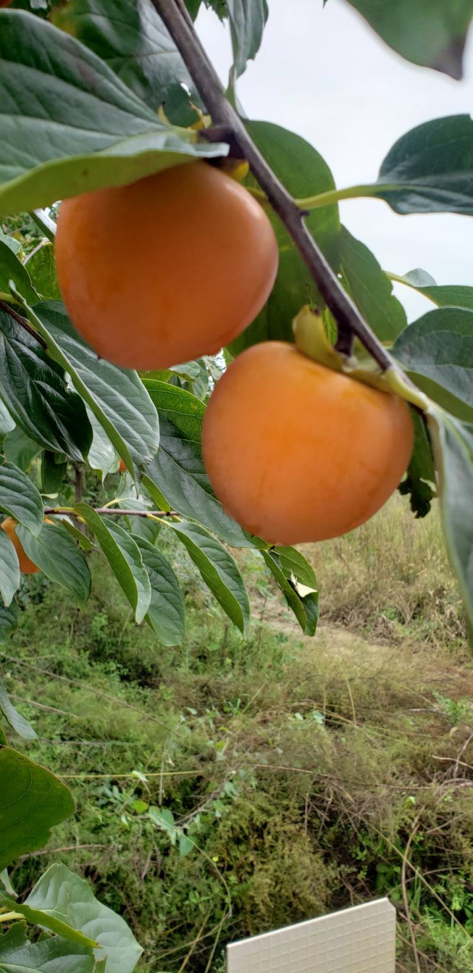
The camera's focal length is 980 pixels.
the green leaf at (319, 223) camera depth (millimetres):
372
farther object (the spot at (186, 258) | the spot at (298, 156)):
spot at (298, 156)
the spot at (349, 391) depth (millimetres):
290
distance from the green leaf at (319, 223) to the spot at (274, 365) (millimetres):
103
